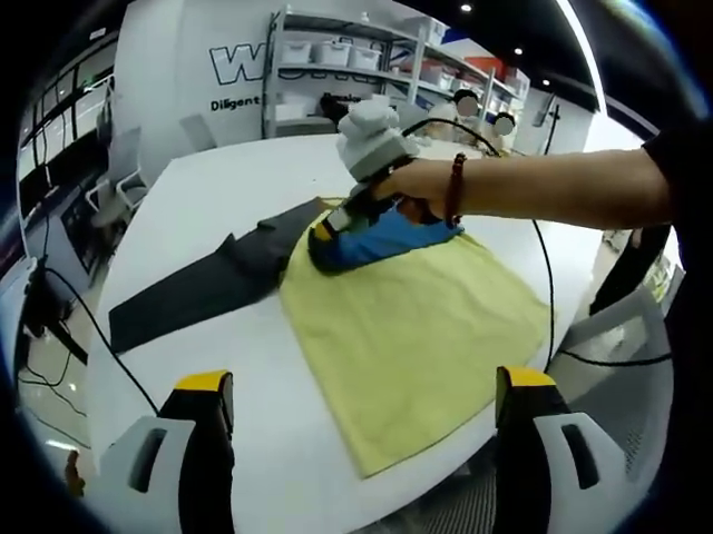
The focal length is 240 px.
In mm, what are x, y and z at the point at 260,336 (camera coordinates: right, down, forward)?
(-107, 74, 226)

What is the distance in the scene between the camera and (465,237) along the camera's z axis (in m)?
0.41

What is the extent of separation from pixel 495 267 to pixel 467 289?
98 mm

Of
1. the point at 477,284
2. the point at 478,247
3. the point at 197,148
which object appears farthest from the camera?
the point at 197,148

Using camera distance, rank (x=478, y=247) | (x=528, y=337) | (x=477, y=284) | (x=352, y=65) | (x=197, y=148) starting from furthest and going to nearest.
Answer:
1. (x=352, y=65)
2. (x=197, y=148)
3. (x=478, y=247)
4. (x=477, y=284)
5. (x=528, y=337)

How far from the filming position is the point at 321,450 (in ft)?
0.49

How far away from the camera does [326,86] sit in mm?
2159

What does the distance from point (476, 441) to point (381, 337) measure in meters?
0.15

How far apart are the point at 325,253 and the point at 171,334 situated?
0.752 feet

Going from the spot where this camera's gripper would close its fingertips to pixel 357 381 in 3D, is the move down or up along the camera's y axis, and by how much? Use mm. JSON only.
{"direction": "down", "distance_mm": 57}

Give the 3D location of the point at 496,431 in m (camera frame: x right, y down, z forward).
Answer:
(0.135, 0.166, 0.166)

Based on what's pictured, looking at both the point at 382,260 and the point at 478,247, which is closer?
the point at 382,260

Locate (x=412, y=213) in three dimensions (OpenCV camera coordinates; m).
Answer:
(0.054, -0.057, 0.245)

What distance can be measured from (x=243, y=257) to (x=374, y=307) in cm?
19.2

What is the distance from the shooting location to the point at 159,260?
279 mm

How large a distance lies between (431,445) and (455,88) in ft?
11.67

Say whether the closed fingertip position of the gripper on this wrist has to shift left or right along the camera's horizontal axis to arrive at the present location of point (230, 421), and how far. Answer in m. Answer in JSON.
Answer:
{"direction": "left", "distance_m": 0.053}

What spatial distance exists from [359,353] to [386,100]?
2725 mm

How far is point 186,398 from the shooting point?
6.3 cm

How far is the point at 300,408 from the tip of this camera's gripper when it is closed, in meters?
0.10

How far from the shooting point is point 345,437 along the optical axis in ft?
0.53

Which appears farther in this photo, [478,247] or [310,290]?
[478,247]

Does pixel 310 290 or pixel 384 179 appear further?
pixel 310 290

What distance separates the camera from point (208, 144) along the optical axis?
56.58 inches

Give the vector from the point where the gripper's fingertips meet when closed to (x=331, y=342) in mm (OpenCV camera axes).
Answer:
(-29, 27, 108)

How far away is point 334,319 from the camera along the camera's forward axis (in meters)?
0.26

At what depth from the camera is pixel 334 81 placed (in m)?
2.17
